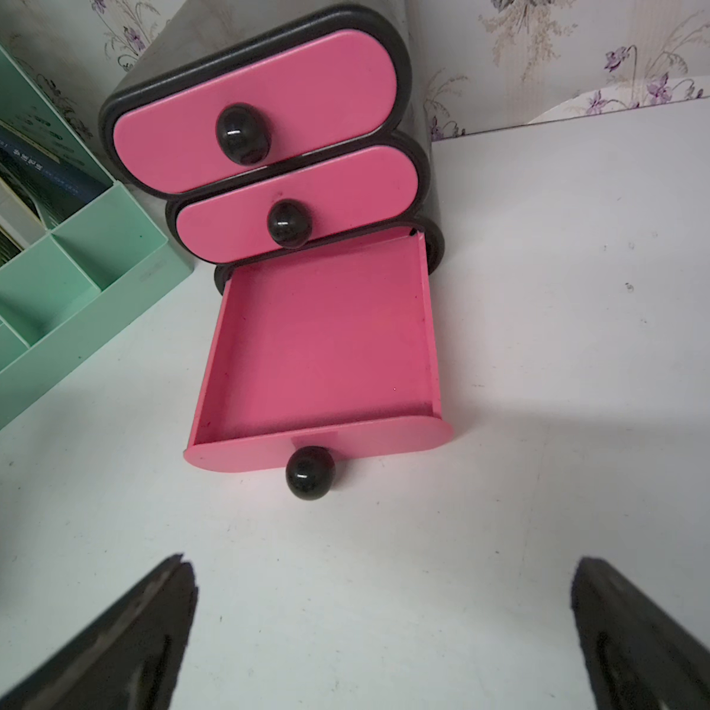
Would a rightward sideways sweep of the gripper, in the camera's view, be the direction that could clip the knob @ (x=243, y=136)?
Answer: no
Would pushing the knob toward the gripper mean moving it rightward in the camera's view?
Answer: yes
